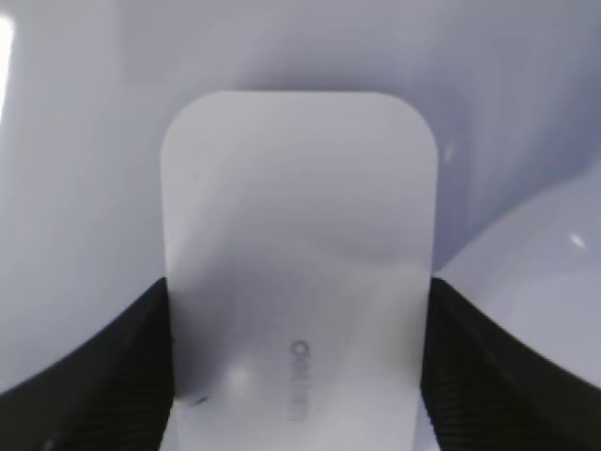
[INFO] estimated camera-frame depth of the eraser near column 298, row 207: 0.11 metres.
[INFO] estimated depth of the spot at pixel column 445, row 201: 0.13 metres.
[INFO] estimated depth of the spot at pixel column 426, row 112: 0.12 metres.
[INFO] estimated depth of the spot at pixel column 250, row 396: 0.12 metres.
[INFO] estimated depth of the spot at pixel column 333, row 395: 0.12 metres.
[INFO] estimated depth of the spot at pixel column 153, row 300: 0.10 metres.
